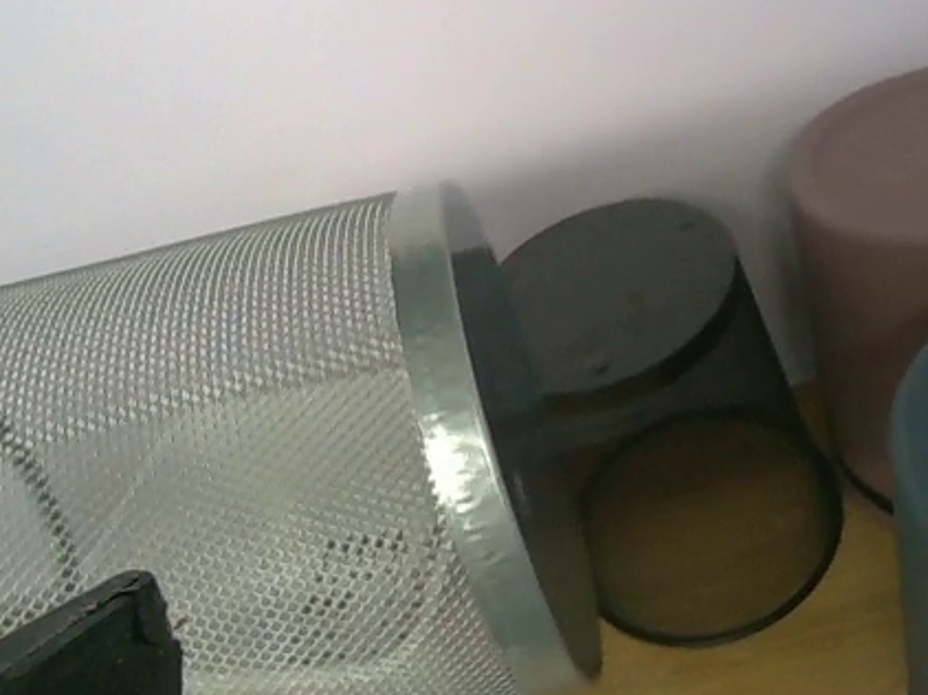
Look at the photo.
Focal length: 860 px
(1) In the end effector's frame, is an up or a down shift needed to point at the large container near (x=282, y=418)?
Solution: The gripper should go down.
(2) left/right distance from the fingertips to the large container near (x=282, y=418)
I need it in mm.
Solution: 78 mm to the left, more or less.
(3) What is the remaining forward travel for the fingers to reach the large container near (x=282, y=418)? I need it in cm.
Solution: 11.7 cm in the pointing direction.
